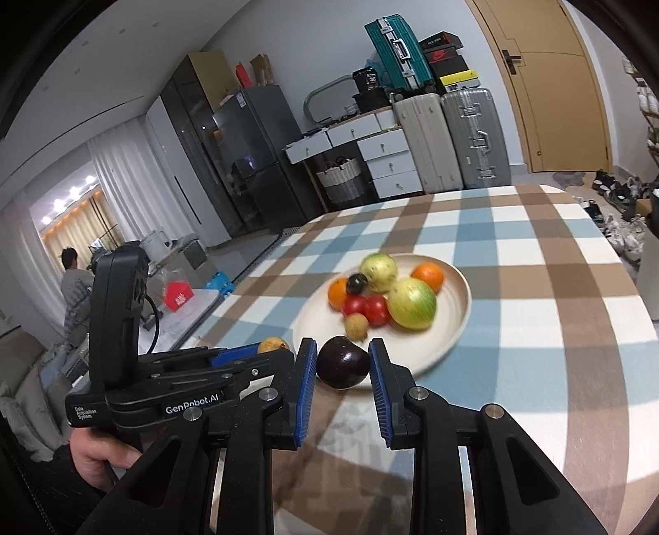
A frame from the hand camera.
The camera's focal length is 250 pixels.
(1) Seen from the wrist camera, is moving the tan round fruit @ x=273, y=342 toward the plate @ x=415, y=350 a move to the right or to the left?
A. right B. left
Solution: A. right
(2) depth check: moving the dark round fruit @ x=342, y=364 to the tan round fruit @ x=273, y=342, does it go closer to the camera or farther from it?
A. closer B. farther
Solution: B. farther
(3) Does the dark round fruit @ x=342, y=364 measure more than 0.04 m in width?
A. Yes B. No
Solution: B. No
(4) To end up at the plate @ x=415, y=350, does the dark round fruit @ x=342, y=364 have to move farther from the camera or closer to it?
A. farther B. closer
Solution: A. farther
